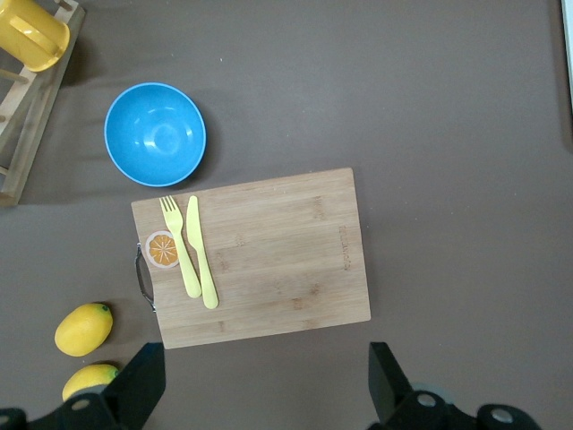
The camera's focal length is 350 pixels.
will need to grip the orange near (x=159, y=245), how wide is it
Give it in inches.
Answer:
1.8 inches
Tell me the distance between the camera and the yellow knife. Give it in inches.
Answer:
20.1 inches
